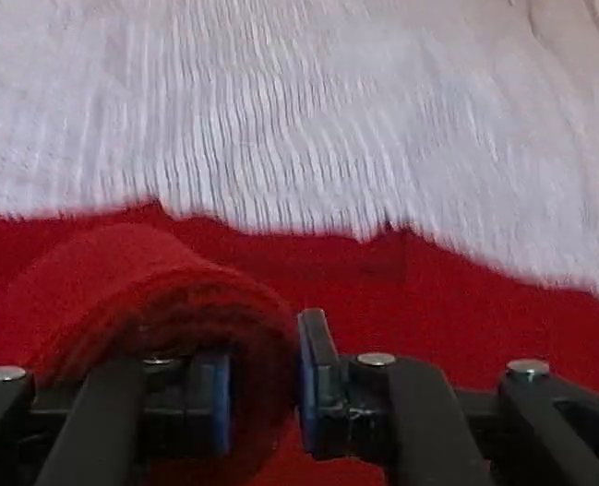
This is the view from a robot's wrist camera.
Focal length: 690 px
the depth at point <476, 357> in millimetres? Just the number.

321

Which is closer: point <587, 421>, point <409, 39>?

point <587, 421>

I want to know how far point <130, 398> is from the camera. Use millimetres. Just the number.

93

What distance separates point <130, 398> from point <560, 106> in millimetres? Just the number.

628

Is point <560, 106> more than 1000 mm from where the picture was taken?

no

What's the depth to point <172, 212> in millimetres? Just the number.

359

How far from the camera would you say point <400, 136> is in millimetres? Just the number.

490

